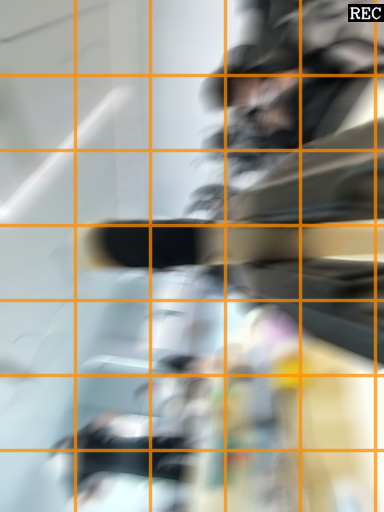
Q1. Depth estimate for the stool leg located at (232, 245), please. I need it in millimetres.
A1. 72 mm

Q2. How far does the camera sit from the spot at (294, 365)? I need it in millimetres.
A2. 631 mm

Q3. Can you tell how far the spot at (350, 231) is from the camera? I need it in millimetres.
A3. 94 mm

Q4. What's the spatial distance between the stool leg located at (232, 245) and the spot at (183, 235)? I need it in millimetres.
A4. 15 mm

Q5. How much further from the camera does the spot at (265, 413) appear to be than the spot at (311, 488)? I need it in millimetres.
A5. 240 mm

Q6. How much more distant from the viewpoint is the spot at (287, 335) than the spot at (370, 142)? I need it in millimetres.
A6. 588 mm

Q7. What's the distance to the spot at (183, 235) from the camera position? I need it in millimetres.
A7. 67 mm

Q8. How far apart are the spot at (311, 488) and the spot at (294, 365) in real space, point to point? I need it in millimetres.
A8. 235 mm

